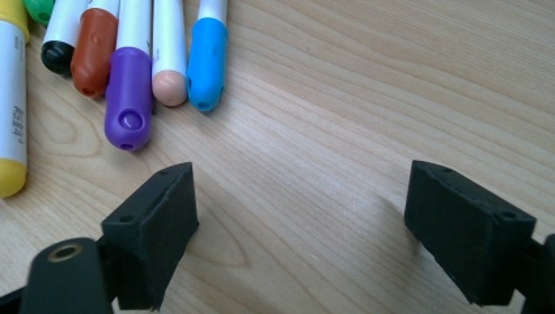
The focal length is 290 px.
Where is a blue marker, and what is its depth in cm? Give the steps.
Location: (208, 45)
Endpoints: (190, 54), (225, 56)
Apparent size = √((225 - 190)² + (56 - 54)²) = 35 px
Physical size ≈ 1.5 cm
Distance = focal length × physical size / apparent size = 290 × 1.5 / 35 = 12.4 cm
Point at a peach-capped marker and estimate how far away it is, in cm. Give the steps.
Location: (168, 38)
Endpoints: (154, 53), (185, 52)
Apparent size = √((185 - 154)² + (53 - 52)²) = 31 px
Physical size ≈ 1.3 cm
Distance = focal length × physical size / apparent size = 290 × 1.3 / 31 = 12.2 cm
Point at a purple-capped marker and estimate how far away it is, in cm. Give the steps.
Location: (130, 98)
Endpoints: (110, 73), (150, 75)
Apparent size = √((150 - 110)² + (75 - 73)²) = 40 px
Physical size ≈ 1.6 cm
Distance = focal length × physical size / apparent size = 290 × 1.6 / 40 = 11.6 cm
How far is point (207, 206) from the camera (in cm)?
10.6
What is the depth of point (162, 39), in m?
0.129
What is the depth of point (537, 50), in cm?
15.1
